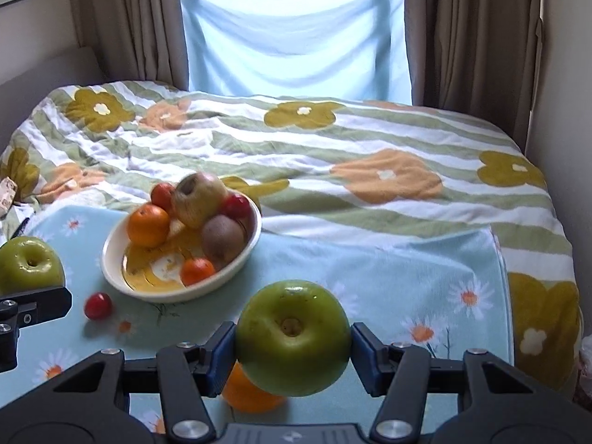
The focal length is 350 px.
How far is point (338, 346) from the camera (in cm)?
11.9
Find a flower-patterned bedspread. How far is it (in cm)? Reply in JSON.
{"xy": [380, 174], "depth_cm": 83.5}
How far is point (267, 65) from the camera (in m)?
1.505
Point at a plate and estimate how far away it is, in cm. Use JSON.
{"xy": [118, 241], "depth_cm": 40.2}
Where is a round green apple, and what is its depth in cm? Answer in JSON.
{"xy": [293, 335], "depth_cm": 12.0}
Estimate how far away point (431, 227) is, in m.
0.671
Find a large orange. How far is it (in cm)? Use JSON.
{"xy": [148, 224], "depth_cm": 39.1}
